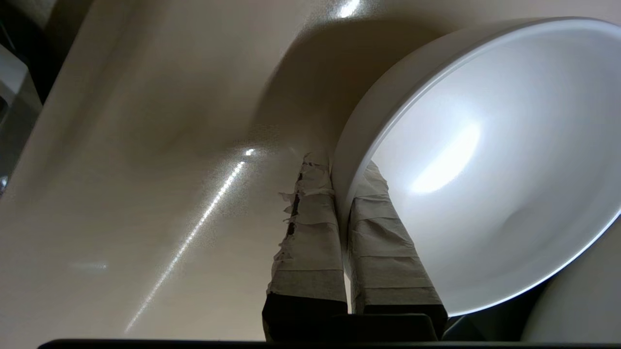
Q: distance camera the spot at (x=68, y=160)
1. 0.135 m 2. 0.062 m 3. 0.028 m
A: 1
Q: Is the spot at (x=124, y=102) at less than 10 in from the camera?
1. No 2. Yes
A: 2
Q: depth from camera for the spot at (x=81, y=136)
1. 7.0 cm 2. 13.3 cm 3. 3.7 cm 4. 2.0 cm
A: 2
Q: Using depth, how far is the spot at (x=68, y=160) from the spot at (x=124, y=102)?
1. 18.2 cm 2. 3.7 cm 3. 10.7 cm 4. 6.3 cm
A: 2
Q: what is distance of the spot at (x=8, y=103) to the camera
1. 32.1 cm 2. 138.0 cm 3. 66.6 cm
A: 3
